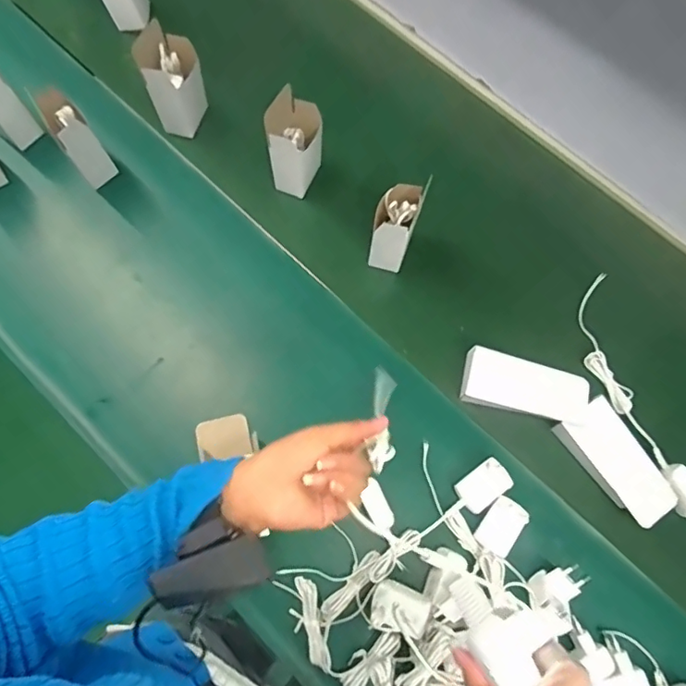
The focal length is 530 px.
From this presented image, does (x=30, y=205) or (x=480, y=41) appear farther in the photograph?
(x=480, y=41)

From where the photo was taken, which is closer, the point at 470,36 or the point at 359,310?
the point at 359,310

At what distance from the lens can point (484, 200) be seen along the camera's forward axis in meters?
0.798

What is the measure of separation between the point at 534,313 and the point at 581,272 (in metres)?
0.089

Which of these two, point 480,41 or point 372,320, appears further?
point 480,41

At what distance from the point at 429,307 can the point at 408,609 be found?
1.454 ft

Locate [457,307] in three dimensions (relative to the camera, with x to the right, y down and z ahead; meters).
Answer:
(0.179, -0.056, 0.837)

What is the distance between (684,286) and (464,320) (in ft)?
1.004

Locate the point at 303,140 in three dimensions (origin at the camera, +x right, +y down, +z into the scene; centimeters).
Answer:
(-5.3, -27.0, 71.3)

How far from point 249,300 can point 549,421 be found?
0.431 meters

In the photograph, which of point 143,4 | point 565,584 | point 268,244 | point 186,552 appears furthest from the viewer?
point 143,4

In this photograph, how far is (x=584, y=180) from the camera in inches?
30.01

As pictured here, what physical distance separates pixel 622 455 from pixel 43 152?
879 mm

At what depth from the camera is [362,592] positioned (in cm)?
58.1

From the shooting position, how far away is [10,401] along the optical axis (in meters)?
2.197

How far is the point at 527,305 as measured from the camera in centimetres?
81.6

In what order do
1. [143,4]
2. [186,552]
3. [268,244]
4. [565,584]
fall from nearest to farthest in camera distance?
[186,552] < [565,584] < [268,244] < [143,4]

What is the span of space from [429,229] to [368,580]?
1.660 ft

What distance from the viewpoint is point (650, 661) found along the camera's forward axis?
576 millimetres

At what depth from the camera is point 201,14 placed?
83.5 cm

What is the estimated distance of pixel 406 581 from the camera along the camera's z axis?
1.944ft

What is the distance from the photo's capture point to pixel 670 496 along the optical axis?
61.6cm

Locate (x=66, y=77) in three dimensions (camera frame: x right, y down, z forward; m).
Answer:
(-0.483, -0.464, 0.931)
